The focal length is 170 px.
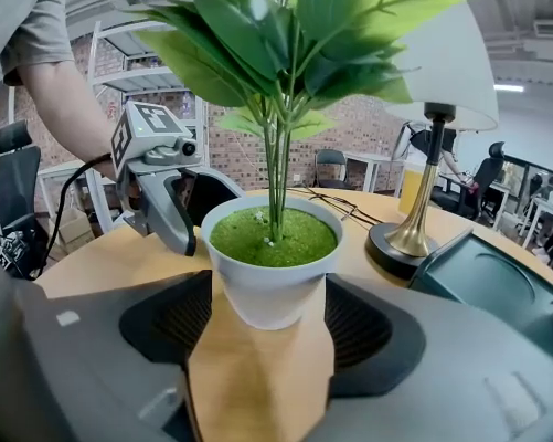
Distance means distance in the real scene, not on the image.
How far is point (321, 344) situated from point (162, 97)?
2250 millimetres

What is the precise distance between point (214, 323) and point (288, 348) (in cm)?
7.1

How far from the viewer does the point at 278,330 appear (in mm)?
145

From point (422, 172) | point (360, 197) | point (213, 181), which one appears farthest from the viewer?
point (360, 197)

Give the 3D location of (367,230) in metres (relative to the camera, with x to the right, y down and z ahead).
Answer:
(0.179, 0.022, 0.313)

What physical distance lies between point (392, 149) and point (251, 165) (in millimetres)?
2539

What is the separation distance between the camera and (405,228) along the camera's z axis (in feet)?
0.727

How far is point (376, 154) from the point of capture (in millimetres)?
2396

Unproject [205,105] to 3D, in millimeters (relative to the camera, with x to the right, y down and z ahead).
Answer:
(-751, -1198, 1416)

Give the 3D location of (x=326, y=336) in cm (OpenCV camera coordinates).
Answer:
(4.5, 10.7, 14.0)

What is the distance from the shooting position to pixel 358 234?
0.983 feet

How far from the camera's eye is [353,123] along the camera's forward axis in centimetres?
207.1

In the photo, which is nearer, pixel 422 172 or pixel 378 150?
pixel 422 172

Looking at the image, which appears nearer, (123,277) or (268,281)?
(268,281)

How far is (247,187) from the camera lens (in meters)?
2.144

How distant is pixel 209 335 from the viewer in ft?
0.441

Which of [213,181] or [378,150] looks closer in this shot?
[213,181]

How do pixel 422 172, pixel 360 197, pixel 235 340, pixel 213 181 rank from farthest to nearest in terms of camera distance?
pixel 360 197 → pixel 422 172 → pixel 213 181 → pixel 235 340

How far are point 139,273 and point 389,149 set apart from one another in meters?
3.421

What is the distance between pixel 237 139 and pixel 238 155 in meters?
0.191

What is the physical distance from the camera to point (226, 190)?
20.9 cm

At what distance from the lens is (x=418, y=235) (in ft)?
0.687

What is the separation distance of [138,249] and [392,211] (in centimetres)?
55.8
